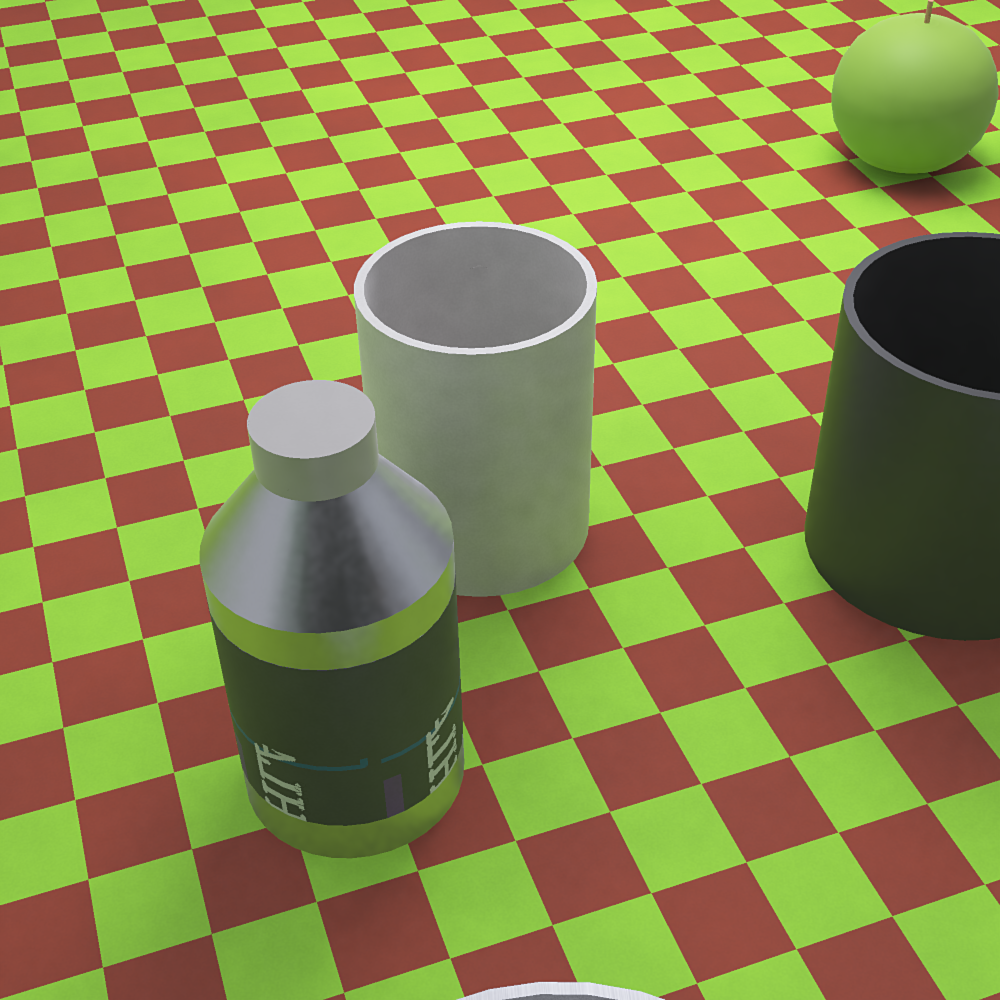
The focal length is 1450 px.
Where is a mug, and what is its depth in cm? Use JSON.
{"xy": [491, 401], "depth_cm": 42.5}
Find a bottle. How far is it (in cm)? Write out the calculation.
Location: (336, 629)
Edge pixels: (216, 642), (456, 595)
Apparent span = √((456 - 216)² + (642 - 595)²) = 245 px
True span ≈ 6.1 cm
Distance = focal length · true span / apparent span = 1450 · 6.1 / 245 = 36.1 cm
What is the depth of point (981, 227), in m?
0.649
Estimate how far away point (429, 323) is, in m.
0.486
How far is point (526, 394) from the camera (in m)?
0.427
